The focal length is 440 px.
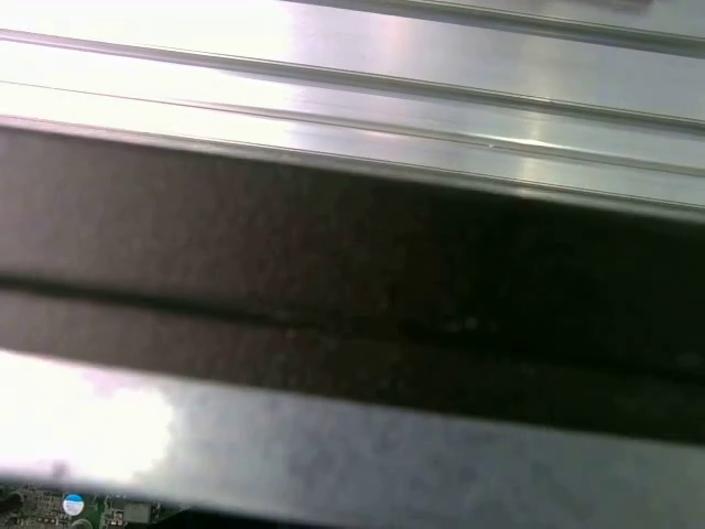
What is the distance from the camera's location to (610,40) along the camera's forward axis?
0.206 metres

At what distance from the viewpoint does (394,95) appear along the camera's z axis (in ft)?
0.668

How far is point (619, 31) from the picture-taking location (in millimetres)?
204

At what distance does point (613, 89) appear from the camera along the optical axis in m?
0.203

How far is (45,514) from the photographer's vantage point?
0.548ft

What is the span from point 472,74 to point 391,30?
0.043 m

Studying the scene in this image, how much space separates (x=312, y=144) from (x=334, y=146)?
1.0 centimetres

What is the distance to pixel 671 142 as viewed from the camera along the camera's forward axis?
0.204 meters

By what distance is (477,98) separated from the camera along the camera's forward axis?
0.669ft

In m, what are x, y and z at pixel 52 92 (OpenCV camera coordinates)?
(-0.139, -0.083, 0.200)

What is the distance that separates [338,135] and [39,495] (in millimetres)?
193

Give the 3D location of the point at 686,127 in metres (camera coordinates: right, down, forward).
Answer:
(0.159, -0.068, 0.204)

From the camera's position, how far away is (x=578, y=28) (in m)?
0.206

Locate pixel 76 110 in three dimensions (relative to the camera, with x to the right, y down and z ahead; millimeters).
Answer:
(-127, -74, 200)

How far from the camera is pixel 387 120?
0.204 metres

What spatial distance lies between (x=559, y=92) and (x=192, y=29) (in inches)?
6.77

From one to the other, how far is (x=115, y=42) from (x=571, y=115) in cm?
21.3

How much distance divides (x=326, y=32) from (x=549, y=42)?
0.345 ft
